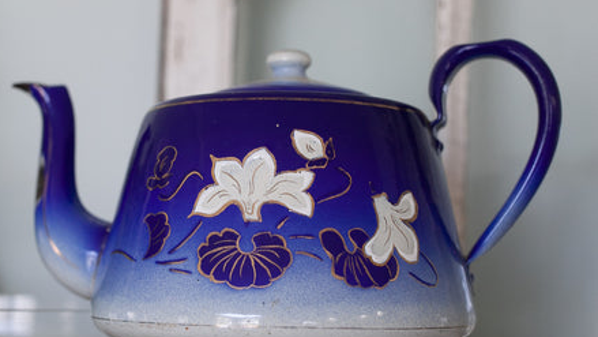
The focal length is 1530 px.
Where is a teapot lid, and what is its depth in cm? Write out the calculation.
Pixel: (296, 82)
Edges: (198, 96), (413, 107)
Apparent span = sqrt((413 - 198)^2 + (107 - 96)^2) = 215 px
True span: about 10.0 cm
Depth = focal length * true span / apparent span = 1530 * 10.0 / 215 = 71.2 cm
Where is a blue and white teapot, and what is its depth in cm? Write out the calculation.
Pixel: (281, 238)
Edges: (48, 266), (530, 197)
Apparent span = sqrt((530 - 48)^2 + (266 - 197)^2) = 487 px
True span: about 21.3 cm
Depth = focal length * true span / apparent span = 1530 * 21.3 / 487 = 66.9 cm
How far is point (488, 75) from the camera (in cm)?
89.6
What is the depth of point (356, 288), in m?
0.650
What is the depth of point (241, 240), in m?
0.656
